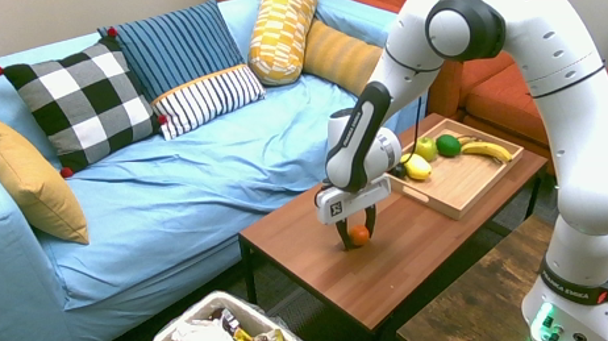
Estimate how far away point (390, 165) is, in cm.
110.6
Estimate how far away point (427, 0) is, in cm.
87.4
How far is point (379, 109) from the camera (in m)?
0.956
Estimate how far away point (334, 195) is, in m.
1.198
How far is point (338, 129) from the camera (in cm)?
113.4
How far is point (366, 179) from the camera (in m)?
1.046
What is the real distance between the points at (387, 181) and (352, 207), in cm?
11.1
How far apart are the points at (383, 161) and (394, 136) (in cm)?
6.8
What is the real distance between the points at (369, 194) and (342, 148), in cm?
25.1
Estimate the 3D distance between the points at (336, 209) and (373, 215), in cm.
12.3
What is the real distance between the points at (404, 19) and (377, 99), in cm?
14.7
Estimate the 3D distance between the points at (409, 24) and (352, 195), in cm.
46.5
